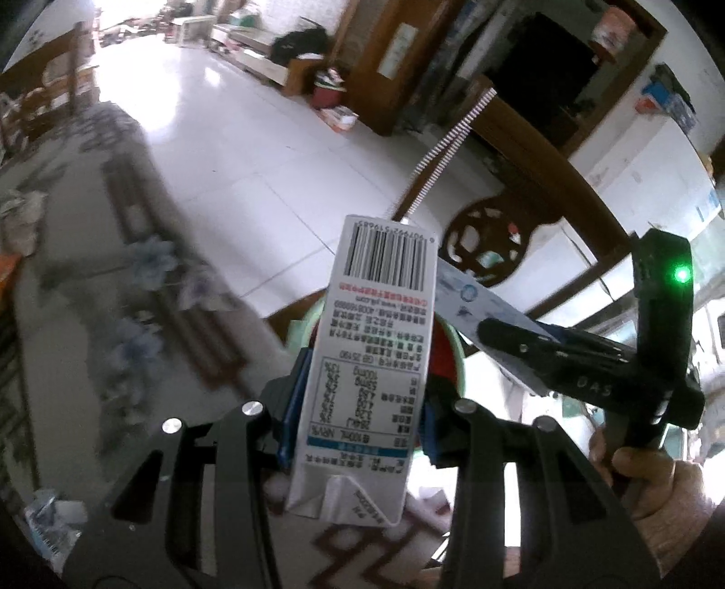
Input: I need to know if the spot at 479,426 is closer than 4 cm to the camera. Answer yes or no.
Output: no
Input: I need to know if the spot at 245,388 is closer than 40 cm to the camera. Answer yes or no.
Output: yes
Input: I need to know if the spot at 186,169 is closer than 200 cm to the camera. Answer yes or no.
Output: yes
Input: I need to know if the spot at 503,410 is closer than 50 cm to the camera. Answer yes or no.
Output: no
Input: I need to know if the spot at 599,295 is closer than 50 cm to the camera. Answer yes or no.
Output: no
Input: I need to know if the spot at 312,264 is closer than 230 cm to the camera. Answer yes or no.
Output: yes
